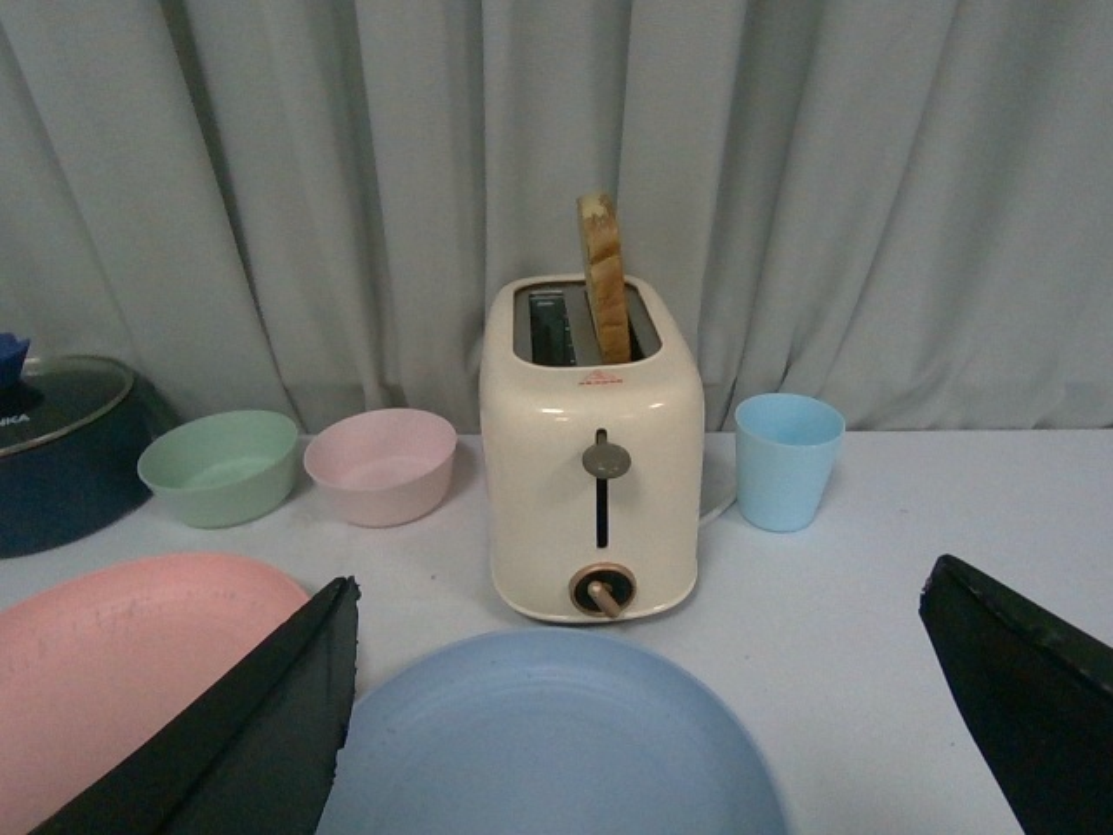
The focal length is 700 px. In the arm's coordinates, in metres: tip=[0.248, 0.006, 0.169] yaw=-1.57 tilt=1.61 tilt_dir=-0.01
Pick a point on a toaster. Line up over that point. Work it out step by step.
Toaster: at (597, 453)
Going straight down, the gripper lands: below the picture
Offset right in the picture ~ 0.009 m
Offset up in the picture ~ 0.221 m
Picture right, in the arm's axes = (cos(yaw), sin(yaw)) = (cos(-1.57), sin(-1.57)) = (0.001, -1.000)
Picture up, in the arm's axes = (-sin(yaw), cos(yaw)) = (1.000, 0.001)
Move = offset right * picture right + offset up * picture up = 0.009 * (0.001, -1.000) + 0.221 * (1.000, 0.001) = (0.221, -0.009) m
Target = tip + move = (0.248, 0.006) + (0.221, -0.009) = (0.469, -0.003) m
Length of the move = sqrt(0.221**2 + (-0.009)**2) = 0.221 m
Already lined up (within 0.02 m)? 0.221 >= 0.02, so no
